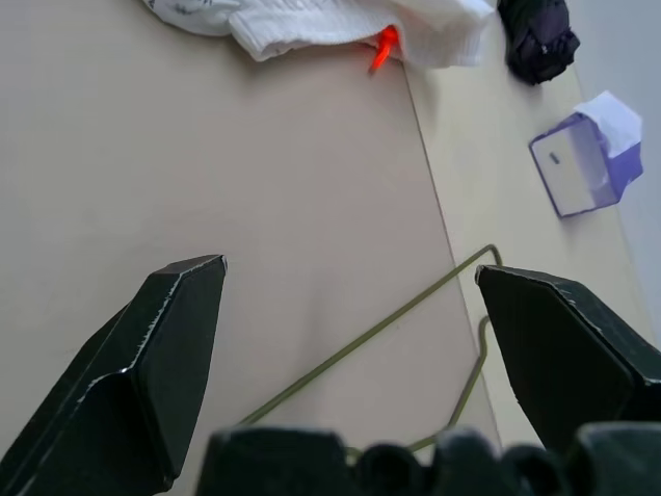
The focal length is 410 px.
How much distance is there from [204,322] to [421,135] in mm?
267

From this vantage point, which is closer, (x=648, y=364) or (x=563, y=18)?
(x=648, y=364)

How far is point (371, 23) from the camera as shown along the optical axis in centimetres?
27.2

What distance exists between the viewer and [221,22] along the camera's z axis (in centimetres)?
20.3

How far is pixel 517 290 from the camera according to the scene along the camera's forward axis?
85 mm

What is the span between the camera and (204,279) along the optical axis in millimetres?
86

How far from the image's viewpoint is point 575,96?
0.55 metres

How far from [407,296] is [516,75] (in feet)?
1.09

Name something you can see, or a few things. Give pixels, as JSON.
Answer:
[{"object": "wire", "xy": [382, 324]}]

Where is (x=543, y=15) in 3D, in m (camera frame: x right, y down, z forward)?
(0.218, -0.239, 0.420)

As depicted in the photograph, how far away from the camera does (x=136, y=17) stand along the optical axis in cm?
18.5

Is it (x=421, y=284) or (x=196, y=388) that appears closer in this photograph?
(x=196, y=388)

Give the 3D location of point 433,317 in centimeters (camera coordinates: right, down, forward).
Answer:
(6.8, 4.5, 27.1)

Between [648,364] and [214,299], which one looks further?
[214,299]

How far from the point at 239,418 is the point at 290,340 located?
0.04 m

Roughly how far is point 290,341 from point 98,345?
14.3 centimetres

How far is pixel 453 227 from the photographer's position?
1.017 ft

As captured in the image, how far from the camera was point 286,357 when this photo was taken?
0.20 meters
